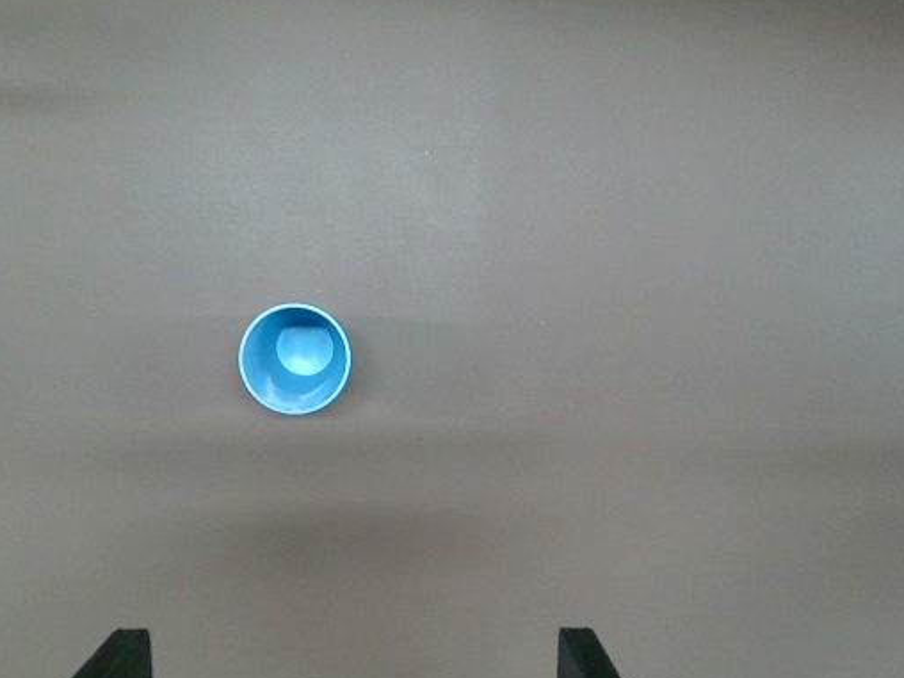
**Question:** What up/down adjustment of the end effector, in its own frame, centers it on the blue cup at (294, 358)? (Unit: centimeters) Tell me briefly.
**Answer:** Move 4.6 centimeters up.

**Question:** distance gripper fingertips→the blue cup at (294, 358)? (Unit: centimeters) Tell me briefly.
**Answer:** 44.0 centimeters away.

